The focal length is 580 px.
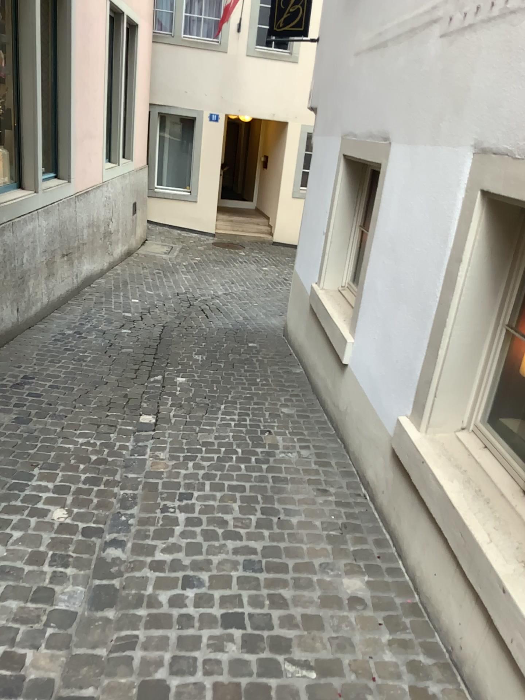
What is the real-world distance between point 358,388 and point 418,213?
44.6 inches

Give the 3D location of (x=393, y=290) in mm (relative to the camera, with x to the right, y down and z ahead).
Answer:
(685, -272, 2988)

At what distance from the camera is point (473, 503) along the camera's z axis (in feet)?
6.75

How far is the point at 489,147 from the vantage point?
208 centimetres

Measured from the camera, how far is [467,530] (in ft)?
6.30

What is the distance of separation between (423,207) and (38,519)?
2251 mm

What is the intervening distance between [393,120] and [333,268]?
1.80m

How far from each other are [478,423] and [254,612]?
48.0 inches

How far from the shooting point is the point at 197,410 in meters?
4.00

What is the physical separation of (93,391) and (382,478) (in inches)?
89.1

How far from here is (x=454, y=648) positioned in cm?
198

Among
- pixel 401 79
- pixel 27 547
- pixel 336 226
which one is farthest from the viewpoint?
pixel 336 226

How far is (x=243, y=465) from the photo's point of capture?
10.8 feet

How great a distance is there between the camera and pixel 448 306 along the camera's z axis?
92.7 inches

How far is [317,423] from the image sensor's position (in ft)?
13.0

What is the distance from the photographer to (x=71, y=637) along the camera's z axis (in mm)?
1973

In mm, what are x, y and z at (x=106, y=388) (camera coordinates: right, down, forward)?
(-1135, 337, 4230)

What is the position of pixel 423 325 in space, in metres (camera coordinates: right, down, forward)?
(0.72, -0.08, 2.56)

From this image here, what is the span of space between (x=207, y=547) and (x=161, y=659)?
63 cm

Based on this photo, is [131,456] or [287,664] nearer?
[287,664]

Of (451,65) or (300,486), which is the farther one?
(300,486)

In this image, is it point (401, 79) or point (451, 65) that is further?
point (401, 79)

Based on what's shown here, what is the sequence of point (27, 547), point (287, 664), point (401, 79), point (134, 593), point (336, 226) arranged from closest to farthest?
point (287, 664) < point (134, 593) < point (27, 547) < point (401, 79) < point (336, 226)
